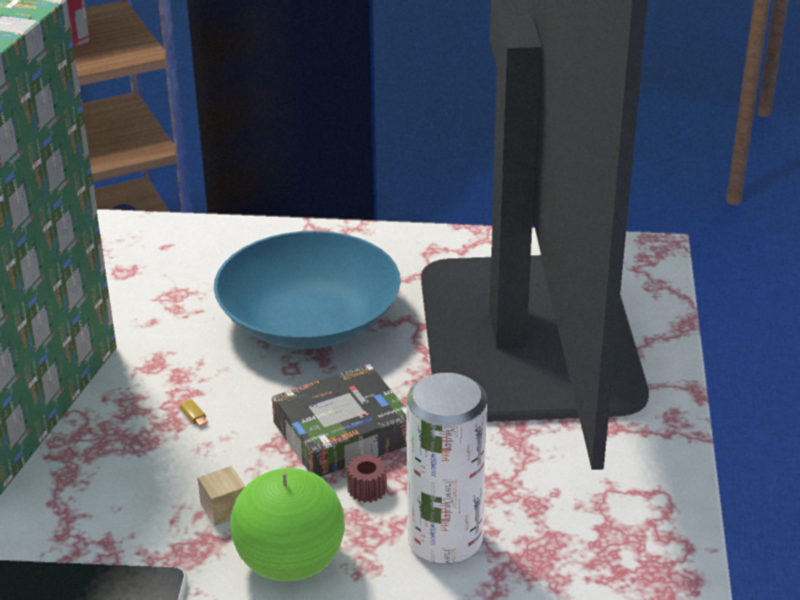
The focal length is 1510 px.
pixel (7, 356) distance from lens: 1087 millimetres
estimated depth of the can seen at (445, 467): 996 millimetres
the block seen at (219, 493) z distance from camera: 1075 millimetres
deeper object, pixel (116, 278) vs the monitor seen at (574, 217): pixel (116, 278)
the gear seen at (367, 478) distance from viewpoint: 1094 millimetres
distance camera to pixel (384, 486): 1105 millimetres
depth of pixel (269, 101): 2534 millimetres
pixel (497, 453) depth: 1148 millimetres
